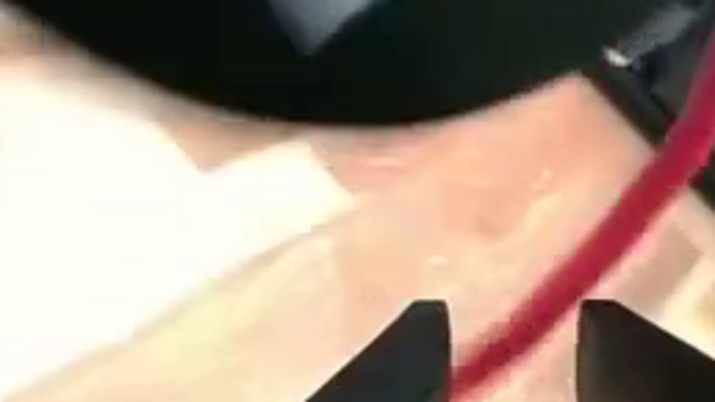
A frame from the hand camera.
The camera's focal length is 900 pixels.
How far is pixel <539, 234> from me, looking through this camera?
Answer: Roughly 42.2 cm.
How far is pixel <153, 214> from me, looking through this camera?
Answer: Roughly 32.2 cm.
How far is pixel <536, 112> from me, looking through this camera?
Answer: Roughly 48.6 cm.
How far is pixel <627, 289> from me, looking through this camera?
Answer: Roughly 43.0 cm.
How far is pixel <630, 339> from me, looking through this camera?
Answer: Roughly 8.8 cm.
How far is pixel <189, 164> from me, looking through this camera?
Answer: Roughly 34.4 cm.
